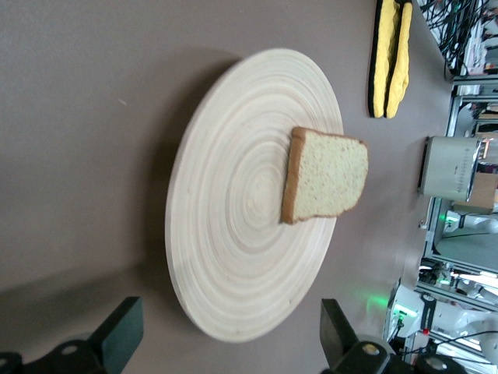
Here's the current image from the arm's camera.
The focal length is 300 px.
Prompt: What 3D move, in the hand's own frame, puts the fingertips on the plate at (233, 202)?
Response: 0.3 inches left / 1.5 inches up / 5.5 inches forward

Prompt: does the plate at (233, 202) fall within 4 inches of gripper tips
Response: no

